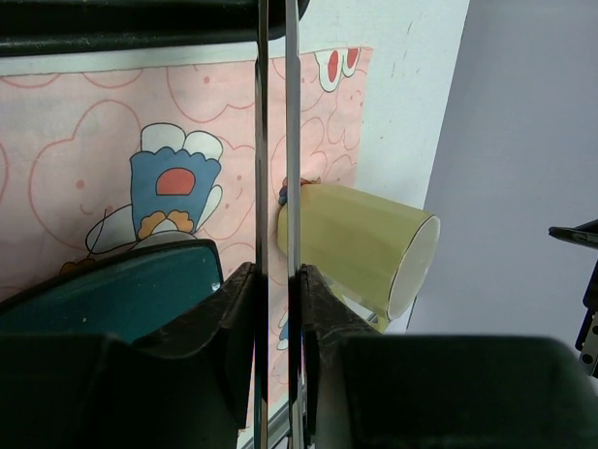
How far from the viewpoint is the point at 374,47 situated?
0.340 m

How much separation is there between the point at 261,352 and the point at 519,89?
0.567m

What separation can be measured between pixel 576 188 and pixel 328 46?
0.454m

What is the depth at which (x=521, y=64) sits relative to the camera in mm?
522

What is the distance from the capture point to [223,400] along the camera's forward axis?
7.7cm

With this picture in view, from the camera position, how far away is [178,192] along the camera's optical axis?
0.737ft

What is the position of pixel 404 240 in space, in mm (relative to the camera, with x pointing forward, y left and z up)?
(247, -68, -11)

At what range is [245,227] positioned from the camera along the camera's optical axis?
285 mm

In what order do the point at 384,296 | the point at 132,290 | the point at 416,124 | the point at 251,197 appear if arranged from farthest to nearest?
the point at 416,124, the point at 251,197, the point at 384,296, the point at 132,290

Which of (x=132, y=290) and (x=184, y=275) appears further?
(x=184, y=275)

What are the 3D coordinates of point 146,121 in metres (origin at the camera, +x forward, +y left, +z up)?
(0.193, 0.078, 0.052)

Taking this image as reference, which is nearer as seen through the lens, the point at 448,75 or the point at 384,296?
the point at 384,296

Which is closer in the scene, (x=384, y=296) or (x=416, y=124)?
(x=384, y=296)

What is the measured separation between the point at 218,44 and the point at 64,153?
10.1cm

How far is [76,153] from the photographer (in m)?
0.170

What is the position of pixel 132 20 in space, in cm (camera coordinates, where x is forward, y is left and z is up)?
(16.2, 7.2, 8.8)

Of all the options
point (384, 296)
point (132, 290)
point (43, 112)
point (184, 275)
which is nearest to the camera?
point (43, 112)

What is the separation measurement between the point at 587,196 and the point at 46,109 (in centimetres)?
63.5

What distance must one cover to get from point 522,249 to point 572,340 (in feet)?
0.579

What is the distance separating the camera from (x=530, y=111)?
537 mm

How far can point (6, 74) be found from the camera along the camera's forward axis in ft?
0.461

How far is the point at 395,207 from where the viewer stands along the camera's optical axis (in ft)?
0.905

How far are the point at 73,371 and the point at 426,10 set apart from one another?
460mm
